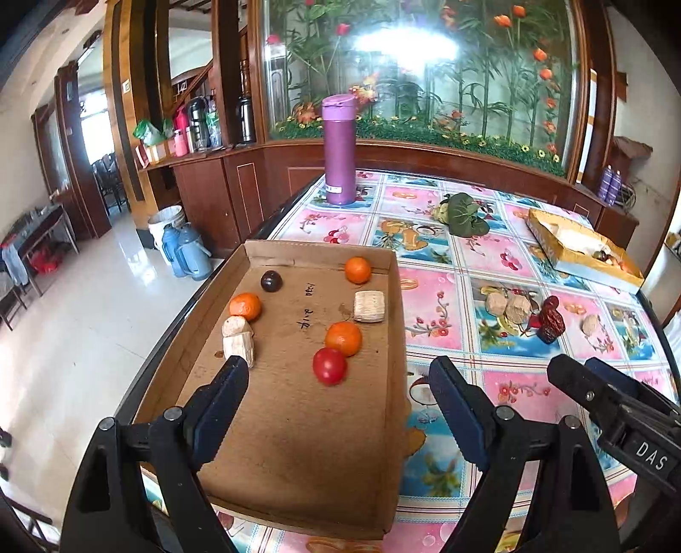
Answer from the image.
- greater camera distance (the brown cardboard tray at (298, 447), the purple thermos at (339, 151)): the purple thermos
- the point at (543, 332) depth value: 9.4 in
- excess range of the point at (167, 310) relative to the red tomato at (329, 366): 43.9 in
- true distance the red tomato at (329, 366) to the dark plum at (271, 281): 5.5 in
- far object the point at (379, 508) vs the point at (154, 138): the point at (154, 138)
